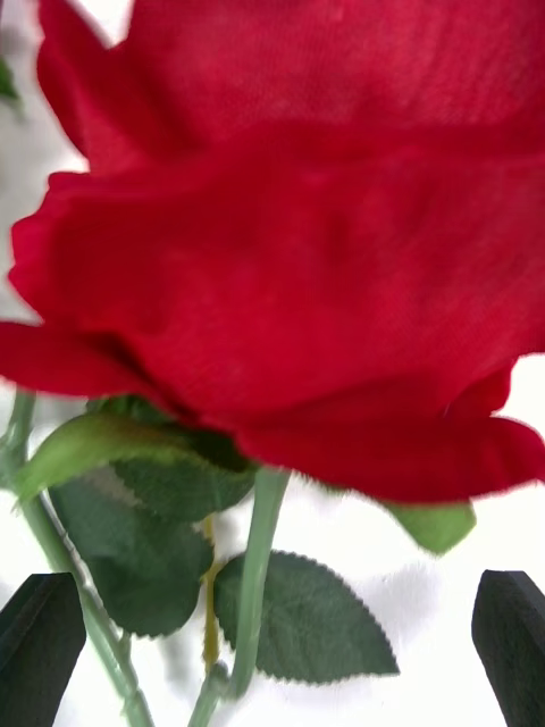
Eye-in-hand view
Checking: how far is point [274, 21] from my camera right now, in inches? 3.6
Which has more distance from the camera: point [206, 140] or point [193, 661]? point [193, 661]
what depth is point [130, 167] at
(Unit: inches) 3.8
